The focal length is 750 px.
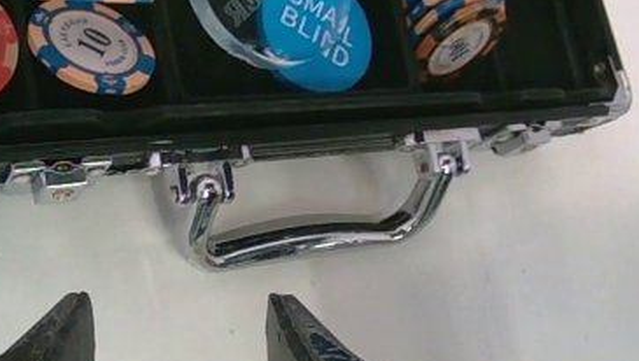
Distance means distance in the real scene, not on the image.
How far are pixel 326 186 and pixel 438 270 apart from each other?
58 millimetres

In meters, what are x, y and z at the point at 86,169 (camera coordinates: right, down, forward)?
(-0.065, -0.003, 0.202)

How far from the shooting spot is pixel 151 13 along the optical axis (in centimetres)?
23.5

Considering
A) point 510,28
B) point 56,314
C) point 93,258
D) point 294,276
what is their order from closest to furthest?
point 56,314
point 93,258
point 294,276
point 510,28

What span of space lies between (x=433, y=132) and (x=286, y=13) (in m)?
0.07

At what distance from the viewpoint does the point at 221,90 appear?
0.26m

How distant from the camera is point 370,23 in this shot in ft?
0.99

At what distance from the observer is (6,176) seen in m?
0.20

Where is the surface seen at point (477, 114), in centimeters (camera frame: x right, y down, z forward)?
(5.4, -2.3, 28.4)

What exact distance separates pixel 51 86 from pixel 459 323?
0.595 ft

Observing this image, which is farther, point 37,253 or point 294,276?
point 294,276

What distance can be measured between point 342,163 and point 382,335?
2.59 inches

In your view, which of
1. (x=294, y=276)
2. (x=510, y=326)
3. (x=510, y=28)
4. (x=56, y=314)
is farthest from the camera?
(x=510, y=28)

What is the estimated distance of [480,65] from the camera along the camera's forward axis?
318mm

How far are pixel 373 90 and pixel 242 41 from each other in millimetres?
60

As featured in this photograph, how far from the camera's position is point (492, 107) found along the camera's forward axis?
0.29 m

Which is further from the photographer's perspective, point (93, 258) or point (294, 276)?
point (294, 276)

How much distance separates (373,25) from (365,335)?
11.8 centimetres

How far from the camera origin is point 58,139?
0.651ft

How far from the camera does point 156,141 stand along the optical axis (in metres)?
0.21

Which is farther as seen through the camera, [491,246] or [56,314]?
[491,246]

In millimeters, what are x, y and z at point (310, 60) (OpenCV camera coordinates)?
(-4, -43, 279)

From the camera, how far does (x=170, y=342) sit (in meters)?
0.24
